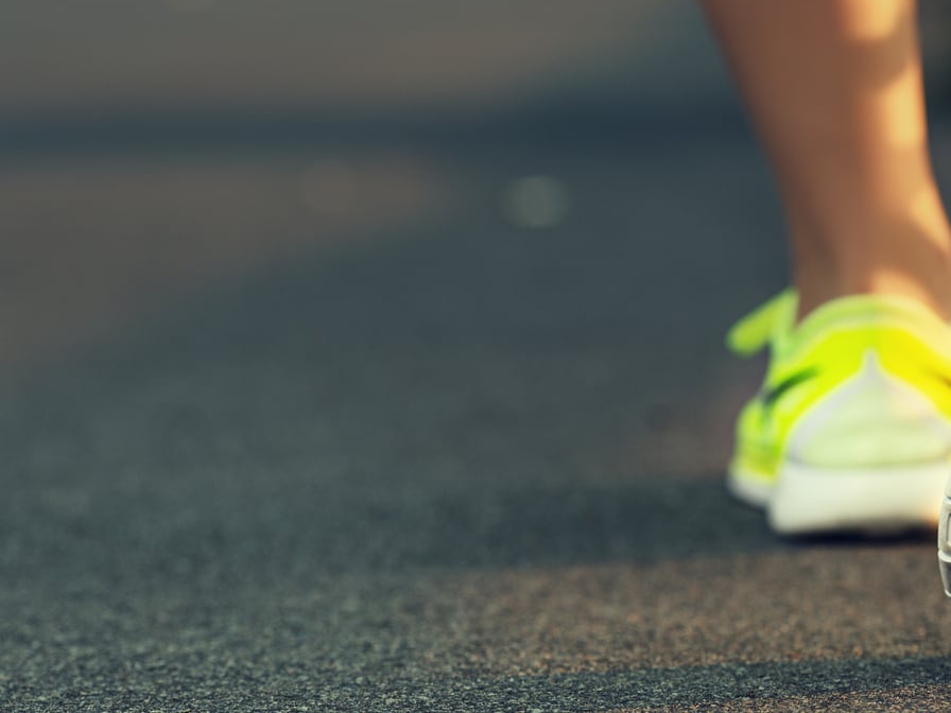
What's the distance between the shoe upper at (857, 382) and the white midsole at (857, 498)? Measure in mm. about 49 mm
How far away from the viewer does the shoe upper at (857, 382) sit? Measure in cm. about 102.5 cm
